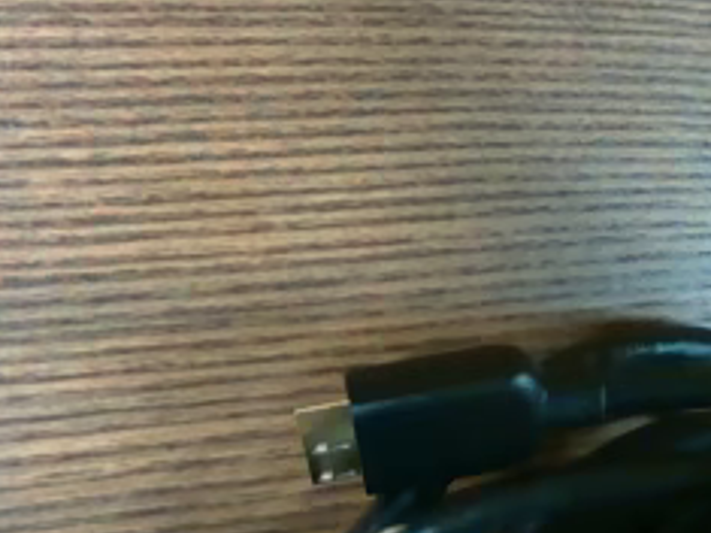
Q1. Tell me if pixel (x=515, y=325) is beyond 30 cm from the camera.
a) No b) Yes
A1. a

Q2. Could you estimate how far pixel (x=180, y=116) is from the camera?
a) 22.2 cm b) 12.2 cm
A2. b

Q3. Depth of pixel (x=373, y=492) from the viewer?
a) 20.6 cm b) 10.8 cm
A3. b

